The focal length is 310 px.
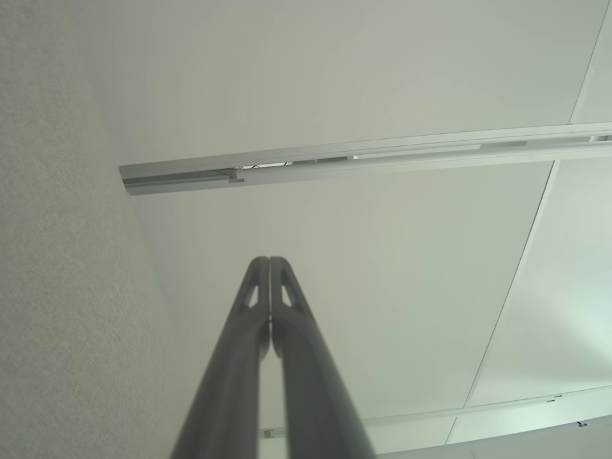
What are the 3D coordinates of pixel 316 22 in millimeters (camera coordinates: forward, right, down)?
(519, 17, -346)

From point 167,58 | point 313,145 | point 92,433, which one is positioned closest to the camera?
point 92,433

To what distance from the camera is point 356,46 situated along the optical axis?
21.69 inches

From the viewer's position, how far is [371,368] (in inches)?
40.29

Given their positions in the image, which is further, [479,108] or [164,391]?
[479,108]

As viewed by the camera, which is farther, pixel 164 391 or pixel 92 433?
pixel 164 391

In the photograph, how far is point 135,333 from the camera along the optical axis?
1.113 feet

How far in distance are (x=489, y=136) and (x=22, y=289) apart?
0.78 meters

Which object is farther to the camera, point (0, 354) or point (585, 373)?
point (585, 373)

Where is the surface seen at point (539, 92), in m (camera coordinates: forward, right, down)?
(0.650, 0.458, -0.270)

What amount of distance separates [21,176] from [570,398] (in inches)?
71.57

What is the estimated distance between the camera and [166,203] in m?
0.66

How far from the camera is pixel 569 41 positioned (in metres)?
0.61

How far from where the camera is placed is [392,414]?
117.5cm

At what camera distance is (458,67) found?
599 millimetres

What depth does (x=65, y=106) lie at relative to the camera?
0.801 ft

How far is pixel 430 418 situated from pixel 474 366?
30.9 cm

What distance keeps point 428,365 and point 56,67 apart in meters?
1.16

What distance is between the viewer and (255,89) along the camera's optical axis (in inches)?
22.05

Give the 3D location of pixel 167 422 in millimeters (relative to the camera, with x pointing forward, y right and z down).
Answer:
(422, -192, 269)

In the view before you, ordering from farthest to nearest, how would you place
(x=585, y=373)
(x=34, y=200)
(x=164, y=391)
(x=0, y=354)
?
(x=585, y=373), (x=164, y=391), (x=34, y=200), (x=0, y=354)

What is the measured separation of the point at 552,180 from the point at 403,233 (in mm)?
366

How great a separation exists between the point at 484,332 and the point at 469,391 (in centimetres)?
31.0
